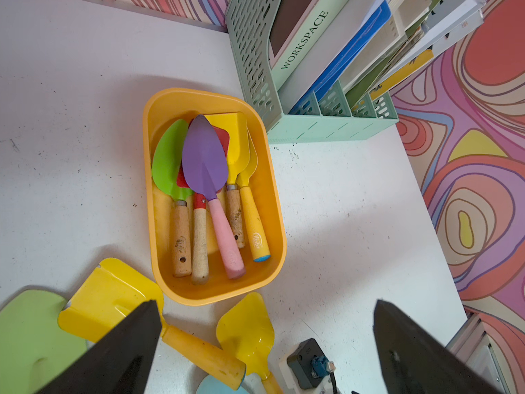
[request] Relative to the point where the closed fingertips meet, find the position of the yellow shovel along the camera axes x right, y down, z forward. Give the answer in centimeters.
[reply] (-2.1, 12.9, 21.3)
